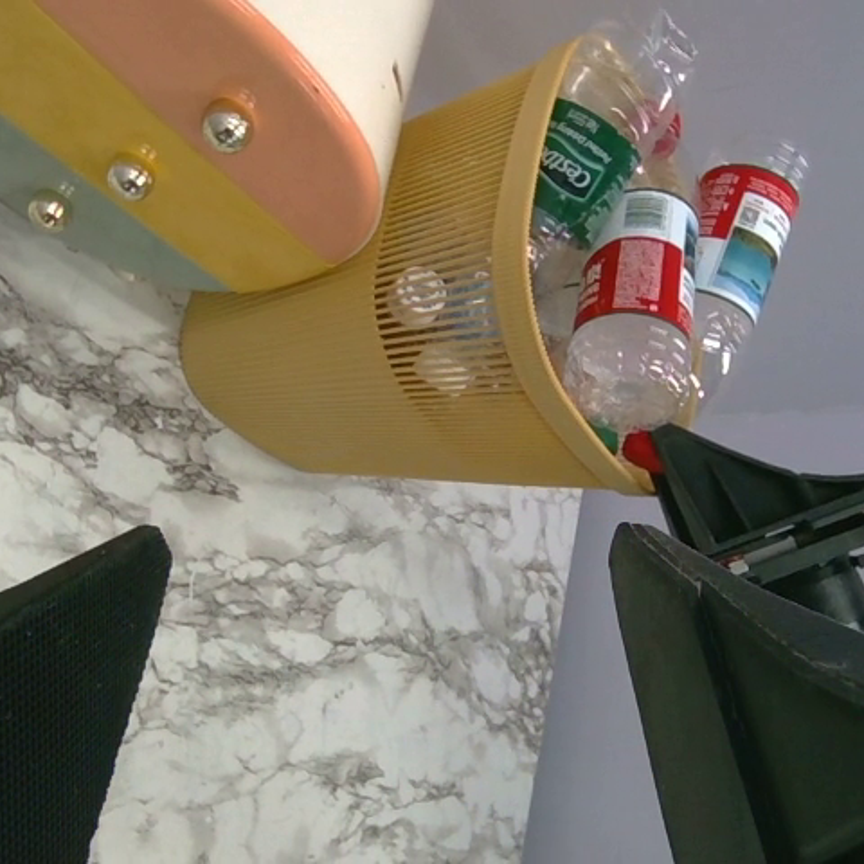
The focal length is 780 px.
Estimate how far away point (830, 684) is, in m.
0.074
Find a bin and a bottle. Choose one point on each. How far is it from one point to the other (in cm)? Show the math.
Bin: pixel (314, 373), depth ~ 48.5 cm
Bottle: pixel (753, 180), depth ~ 46.9 cm
Difference across the image ~ 29.1 cm
Depth difference = 48.5 - 46.9 = 1.6 cm
Distance = sqrt(difference across the image**2 + depth difference**2) = sqrt(29.1**2 + 1.6**2) = 29.1 cm
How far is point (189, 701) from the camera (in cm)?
55.9
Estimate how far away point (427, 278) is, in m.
0.424
